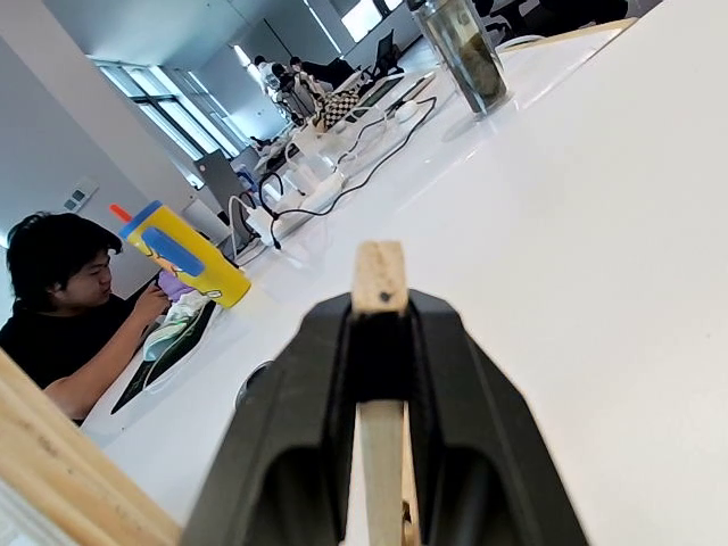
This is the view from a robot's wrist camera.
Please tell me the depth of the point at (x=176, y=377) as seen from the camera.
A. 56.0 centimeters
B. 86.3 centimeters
A
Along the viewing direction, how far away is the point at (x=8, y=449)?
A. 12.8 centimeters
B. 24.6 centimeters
A
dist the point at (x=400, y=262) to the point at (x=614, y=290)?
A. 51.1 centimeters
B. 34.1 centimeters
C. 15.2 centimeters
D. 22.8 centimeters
C
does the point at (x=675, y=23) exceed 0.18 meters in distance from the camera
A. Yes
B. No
A
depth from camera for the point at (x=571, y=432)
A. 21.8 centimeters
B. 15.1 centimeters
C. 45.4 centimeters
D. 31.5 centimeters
B
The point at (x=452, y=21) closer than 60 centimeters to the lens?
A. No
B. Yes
B
